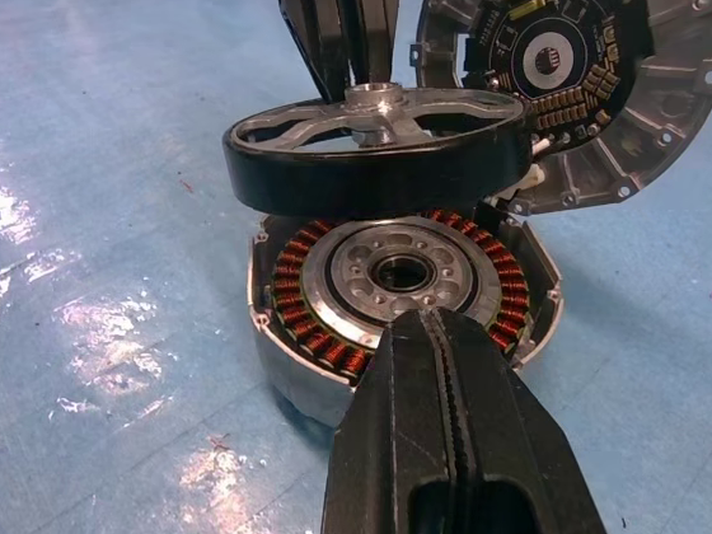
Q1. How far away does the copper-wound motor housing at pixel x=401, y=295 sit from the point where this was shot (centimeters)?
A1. 15.0

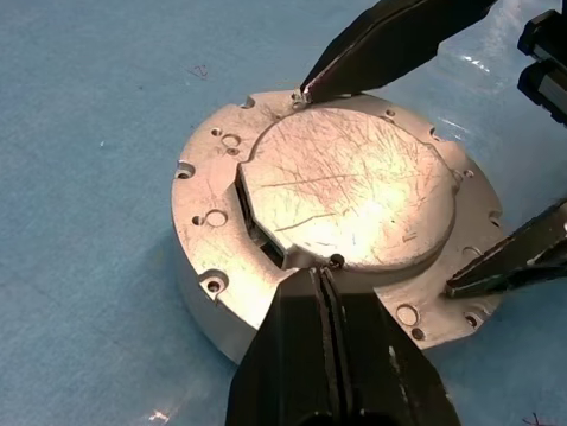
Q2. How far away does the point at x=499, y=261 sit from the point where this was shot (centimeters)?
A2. 10.9

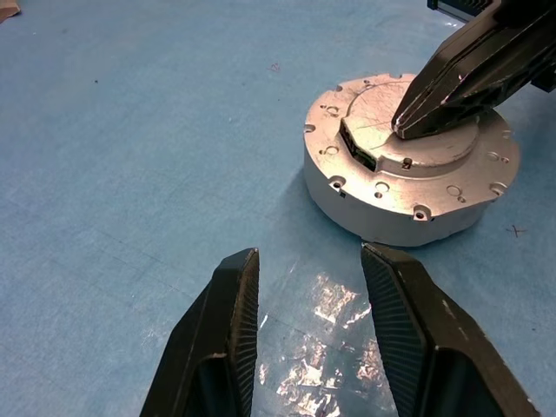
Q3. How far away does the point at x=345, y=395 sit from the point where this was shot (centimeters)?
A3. 12.5

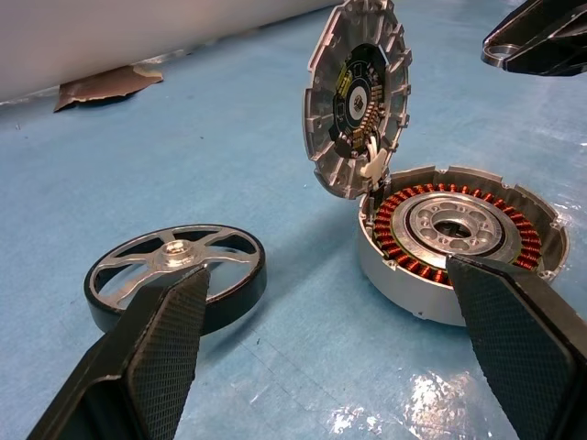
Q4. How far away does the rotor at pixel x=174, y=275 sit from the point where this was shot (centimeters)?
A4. 8.8

